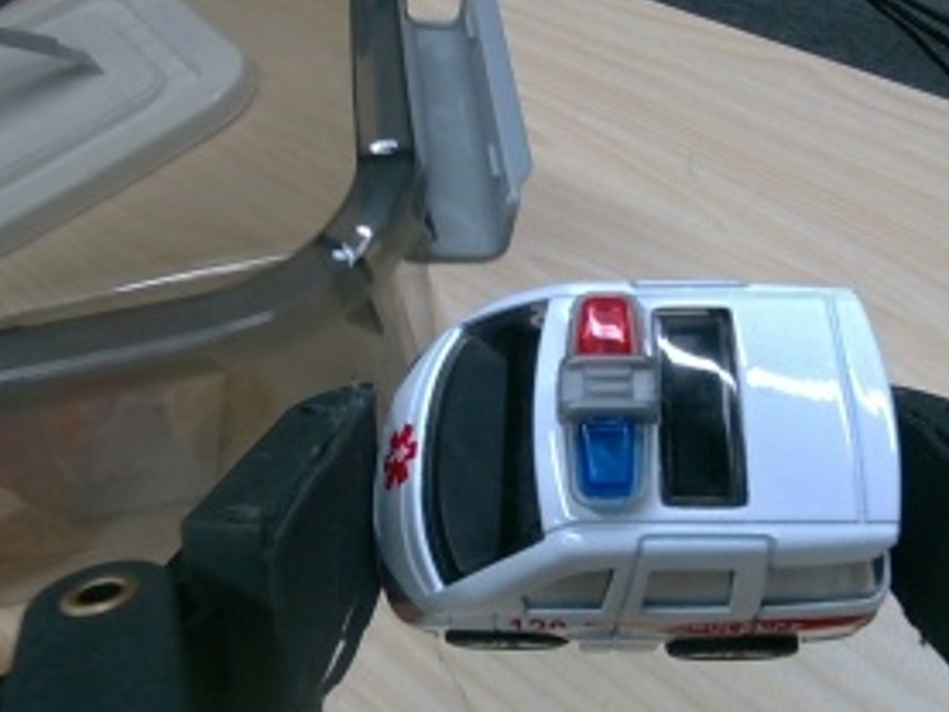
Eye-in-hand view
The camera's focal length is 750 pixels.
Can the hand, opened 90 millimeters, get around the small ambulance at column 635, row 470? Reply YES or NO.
YES
